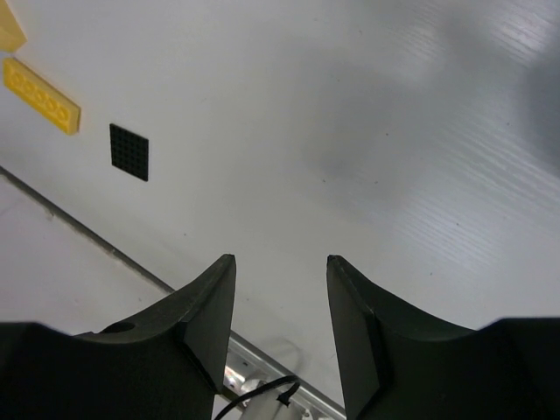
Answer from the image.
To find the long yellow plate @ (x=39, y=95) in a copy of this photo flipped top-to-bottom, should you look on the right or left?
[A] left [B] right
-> A
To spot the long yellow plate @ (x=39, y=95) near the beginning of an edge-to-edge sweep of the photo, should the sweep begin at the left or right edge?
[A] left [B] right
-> A
